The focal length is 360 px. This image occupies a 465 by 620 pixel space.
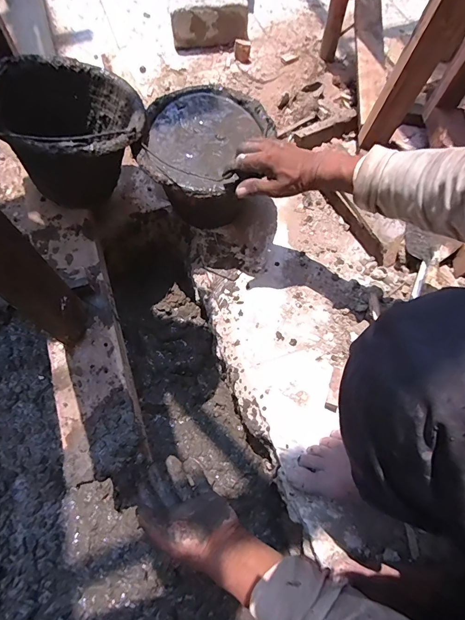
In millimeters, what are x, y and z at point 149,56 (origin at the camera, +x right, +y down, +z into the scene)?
(-220, -668, 990)

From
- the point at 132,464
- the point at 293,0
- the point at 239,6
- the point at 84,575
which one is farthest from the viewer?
the point at 293,0

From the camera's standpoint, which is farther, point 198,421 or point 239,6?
point 239,6

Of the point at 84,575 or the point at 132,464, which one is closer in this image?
the point at 132,464

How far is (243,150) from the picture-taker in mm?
551

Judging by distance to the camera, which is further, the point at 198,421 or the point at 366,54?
the point at 366,54

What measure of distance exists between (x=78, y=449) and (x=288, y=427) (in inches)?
13.14

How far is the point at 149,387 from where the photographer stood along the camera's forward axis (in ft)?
2.51

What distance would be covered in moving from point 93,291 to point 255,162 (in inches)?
13.66

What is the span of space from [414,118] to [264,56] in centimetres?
43.6

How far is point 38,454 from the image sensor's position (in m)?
0.70

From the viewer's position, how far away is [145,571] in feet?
1.97

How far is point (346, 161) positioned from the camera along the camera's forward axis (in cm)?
51.5

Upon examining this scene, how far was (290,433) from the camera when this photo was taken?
59.1cm

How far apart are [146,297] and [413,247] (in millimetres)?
568

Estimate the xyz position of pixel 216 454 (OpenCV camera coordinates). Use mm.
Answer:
(-31, 287, 690)

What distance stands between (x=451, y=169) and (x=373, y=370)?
0.31 metres

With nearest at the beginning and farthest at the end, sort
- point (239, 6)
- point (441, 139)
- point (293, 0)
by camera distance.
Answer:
point (441, 139), point (239, 6), point (293, 0)

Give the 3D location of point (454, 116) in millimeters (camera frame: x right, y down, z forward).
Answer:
(436, -378, 742)

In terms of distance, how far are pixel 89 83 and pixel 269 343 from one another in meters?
0.59

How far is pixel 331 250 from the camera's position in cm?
74.0

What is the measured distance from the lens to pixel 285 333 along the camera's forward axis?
0.67 meters

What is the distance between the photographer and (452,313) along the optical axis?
202 mm
